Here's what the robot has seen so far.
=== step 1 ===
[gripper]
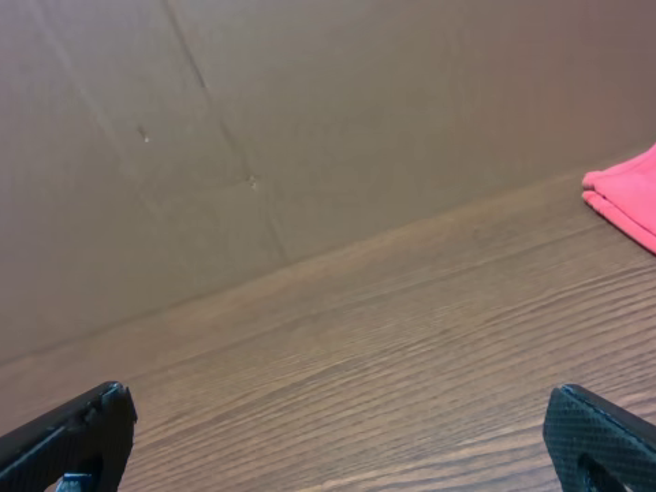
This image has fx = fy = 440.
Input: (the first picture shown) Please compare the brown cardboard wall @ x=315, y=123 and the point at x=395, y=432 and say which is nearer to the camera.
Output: The point at x=395, y=432
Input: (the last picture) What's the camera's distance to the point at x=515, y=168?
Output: About 60.0 cm
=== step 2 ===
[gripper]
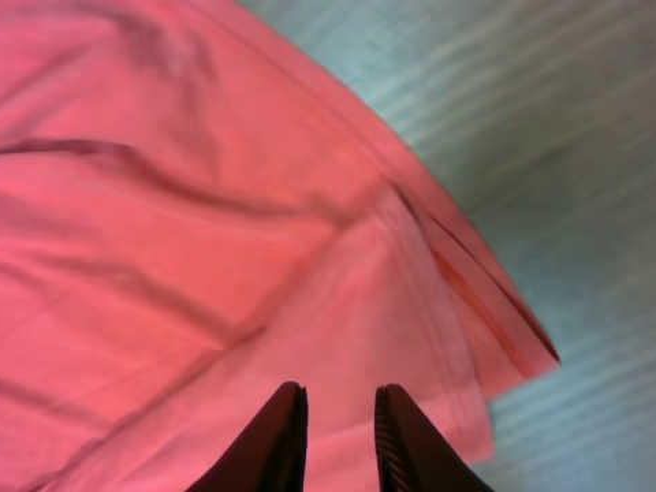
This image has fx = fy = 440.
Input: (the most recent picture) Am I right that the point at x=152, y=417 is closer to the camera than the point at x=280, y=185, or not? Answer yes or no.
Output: No
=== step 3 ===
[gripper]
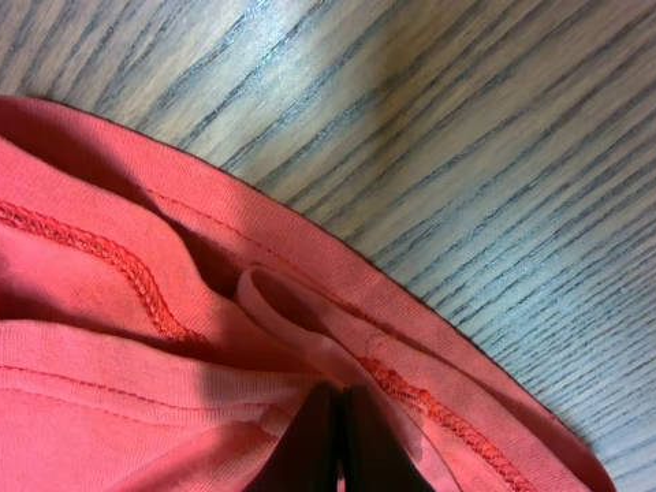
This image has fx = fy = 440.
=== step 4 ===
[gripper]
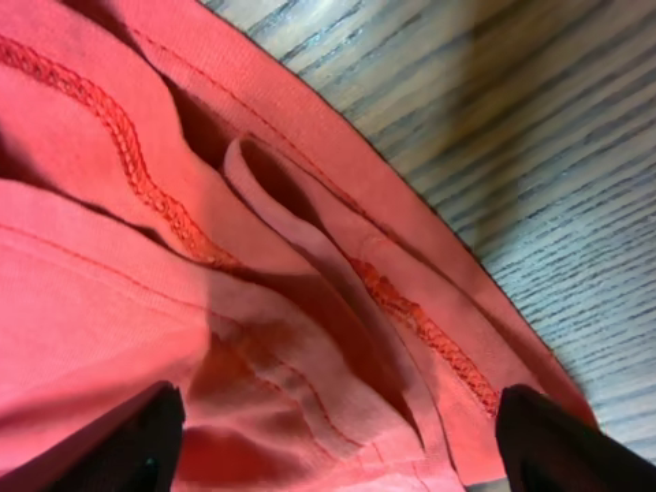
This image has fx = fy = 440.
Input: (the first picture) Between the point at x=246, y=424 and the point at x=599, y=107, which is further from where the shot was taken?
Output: The point at x=599, y=107
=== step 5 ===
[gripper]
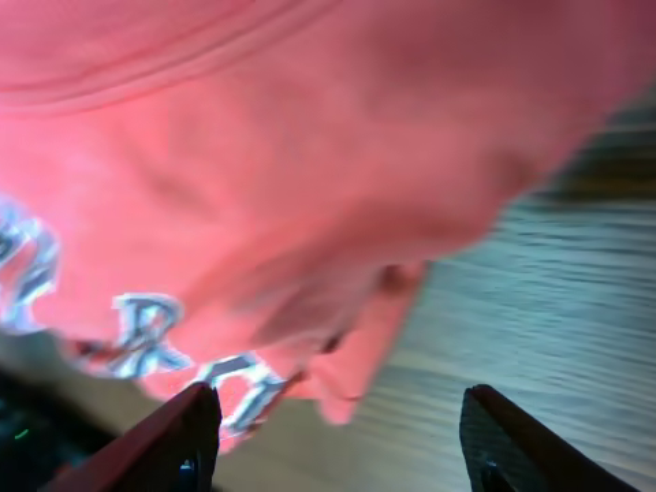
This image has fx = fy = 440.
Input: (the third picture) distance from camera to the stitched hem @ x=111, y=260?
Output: About 11.3 cm
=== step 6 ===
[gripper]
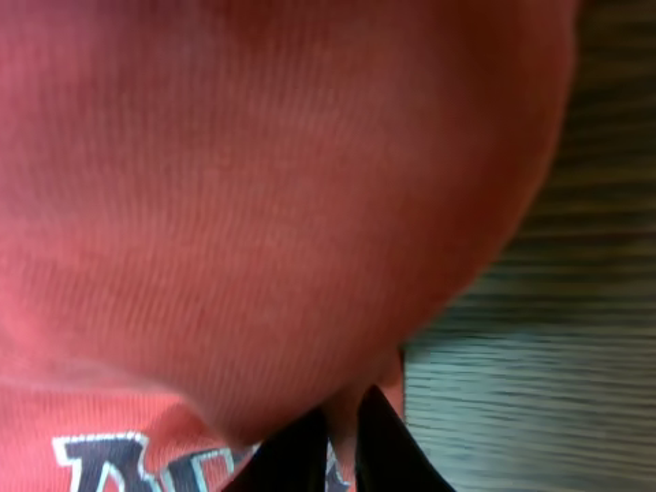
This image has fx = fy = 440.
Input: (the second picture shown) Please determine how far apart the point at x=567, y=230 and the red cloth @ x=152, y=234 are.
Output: About 22.0 cm
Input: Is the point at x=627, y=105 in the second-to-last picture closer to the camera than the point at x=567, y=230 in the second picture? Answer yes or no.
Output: Yes
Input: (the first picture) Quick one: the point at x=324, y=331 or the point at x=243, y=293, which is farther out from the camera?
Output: The point at x=243, y=293
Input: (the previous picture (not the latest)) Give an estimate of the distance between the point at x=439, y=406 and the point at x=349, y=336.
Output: About 4.6 cm
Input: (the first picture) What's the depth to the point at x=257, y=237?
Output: About 63.9 cm
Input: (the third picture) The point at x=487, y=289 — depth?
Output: About 11.3 cm
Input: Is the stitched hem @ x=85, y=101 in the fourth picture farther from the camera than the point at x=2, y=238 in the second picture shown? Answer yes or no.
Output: No
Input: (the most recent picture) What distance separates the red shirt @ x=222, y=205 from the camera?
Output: About 7.5 cm
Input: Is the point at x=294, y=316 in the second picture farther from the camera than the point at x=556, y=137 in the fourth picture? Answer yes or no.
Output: Yes
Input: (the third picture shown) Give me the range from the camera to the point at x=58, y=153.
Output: About 10.7 cm
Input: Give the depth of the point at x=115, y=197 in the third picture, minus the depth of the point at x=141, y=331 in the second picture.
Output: -16.8 cm
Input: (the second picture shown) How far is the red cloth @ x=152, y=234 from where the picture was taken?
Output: About 25.4 cm
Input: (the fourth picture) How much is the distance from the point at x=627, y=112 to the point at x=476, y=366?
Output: About 7.1 cm
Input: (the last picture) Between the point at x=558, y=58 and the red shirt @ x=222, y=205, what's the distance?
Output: About 5.7 cm
